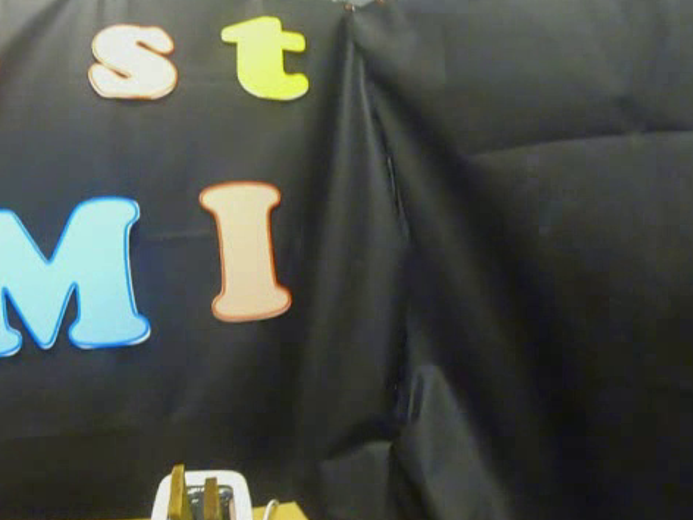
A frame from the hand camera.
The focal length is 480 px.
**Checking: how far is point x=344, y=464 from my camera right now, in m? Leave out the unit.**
0.952

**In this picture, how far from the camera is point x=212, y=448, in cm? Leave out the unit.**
83.8

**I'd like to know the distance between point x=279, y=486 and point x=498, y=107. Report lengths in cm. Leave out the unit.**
99.2

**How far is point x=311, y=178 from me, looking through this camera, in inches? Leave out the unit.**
41.5

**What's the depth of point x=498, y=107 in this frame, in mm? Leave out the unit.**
846

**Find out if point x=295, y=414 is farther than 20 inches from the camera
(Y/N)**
Y

